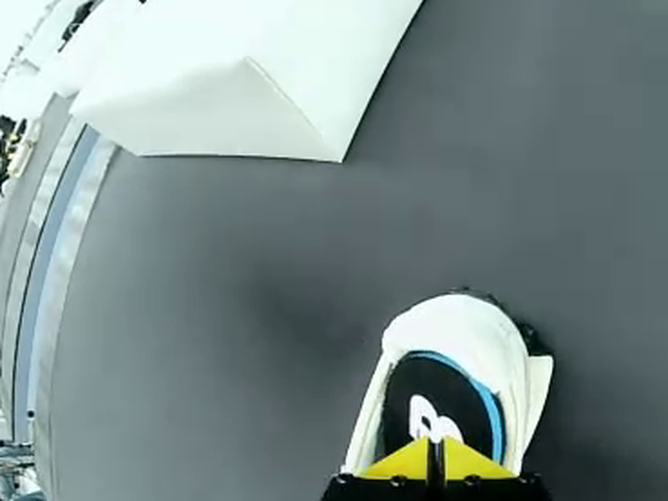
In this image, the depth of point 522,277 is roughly 0.220 m.
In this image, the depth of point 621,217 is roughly 0.199 m.
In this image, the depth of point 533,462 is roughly 0.181 m.
